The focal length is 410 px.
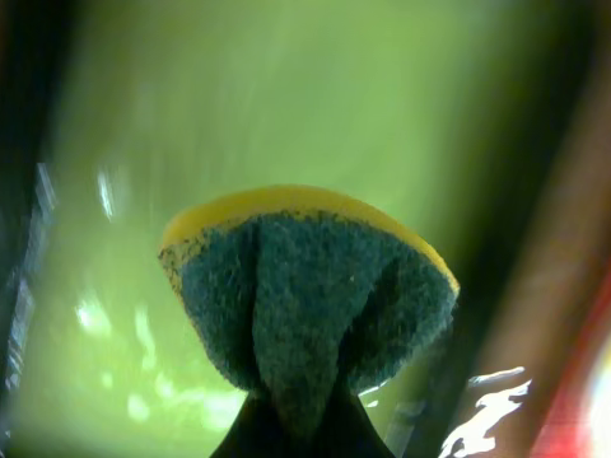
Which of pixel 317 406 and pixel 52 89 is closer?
pixel 317 406

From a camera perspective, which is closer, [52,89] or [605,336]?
[52,89]

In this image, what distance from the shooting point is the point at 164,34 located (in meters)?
0.166

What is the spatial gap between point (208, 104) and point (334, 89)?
5.4cm

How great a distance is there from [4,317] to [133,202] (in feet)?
0.245

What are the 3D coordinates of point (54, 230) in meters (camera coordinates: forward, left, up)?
(0.172, 0.105, -0.001)

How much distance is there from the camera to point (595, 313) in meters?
0.207

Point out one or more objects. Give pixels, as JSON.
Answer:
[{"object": "soft sponge", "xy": [306, 305]}]

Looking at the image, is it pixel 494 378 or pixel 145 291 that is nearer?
pixel 145 291

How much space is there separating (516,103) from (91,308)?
0.686ft

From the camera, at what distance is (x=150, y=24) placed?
164 mm

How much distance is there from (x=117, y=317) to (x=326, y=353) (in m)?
0.134

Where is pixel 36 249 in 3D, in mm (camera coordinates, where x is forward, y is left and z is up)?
(173, 113, -9)

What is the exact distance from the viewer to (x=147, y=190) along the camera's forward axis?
17.5 centimetres

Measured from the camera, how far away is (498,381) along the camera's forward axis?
0.685ft

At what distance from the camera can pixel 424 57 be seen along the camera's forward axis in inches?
6.99

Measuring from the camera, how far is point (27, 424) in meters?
0.183

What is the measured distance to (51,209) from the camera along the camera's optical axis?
171 mm
